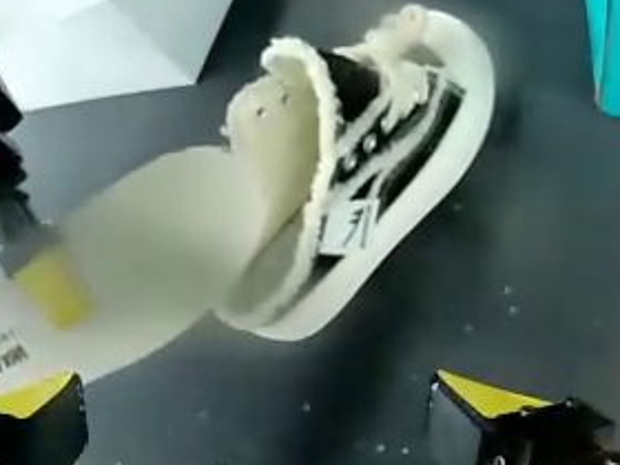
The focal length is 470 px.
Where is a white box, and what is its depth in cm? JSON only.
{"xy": [116, 7], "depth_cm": 37.9}
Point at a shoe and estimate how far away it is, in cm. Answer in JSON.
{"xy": [353, 136], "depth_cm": 23.4}
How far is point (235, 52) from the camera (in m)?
0.468
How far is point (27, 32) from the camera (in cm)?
45.0
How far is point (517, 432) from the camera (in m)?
0.066
